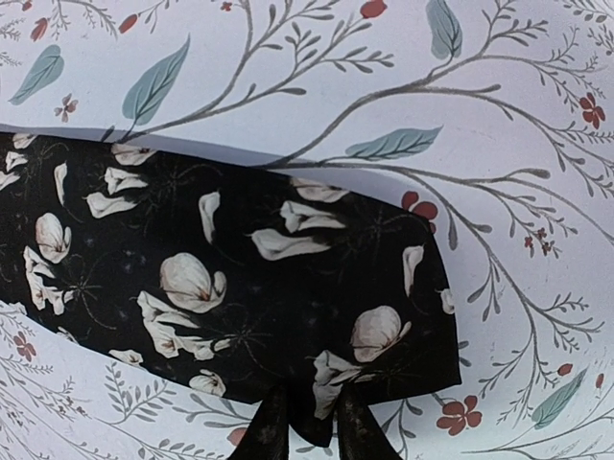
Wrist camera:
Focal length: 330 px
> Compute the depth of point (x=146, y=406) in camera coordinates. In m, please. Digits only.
0.098
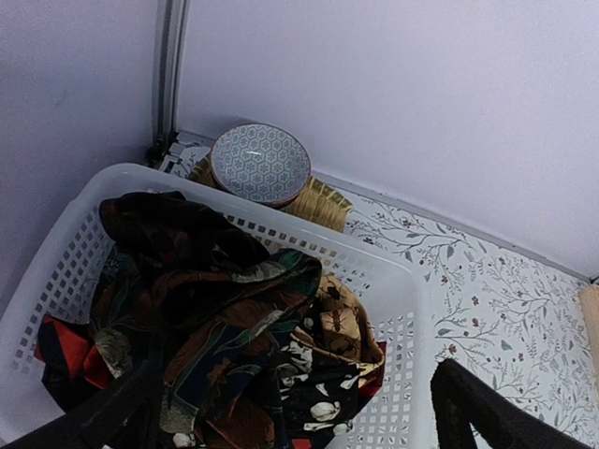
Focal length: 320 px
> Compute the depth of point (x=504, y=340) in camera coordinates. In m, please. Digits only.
0.426
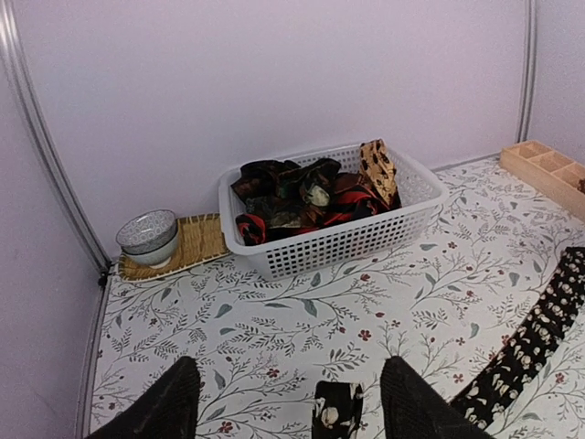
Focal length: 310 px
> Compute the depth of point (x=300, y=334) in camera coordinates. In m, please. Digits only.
0.398
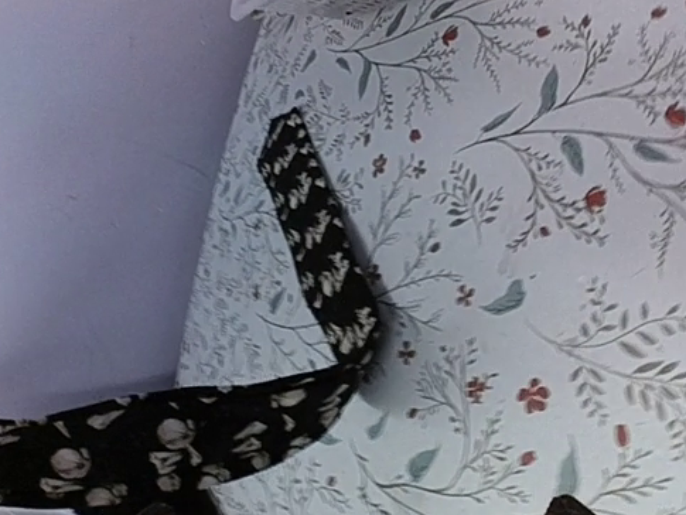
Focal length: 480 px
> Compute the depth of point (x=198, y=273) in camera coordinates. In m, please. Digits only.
0.674
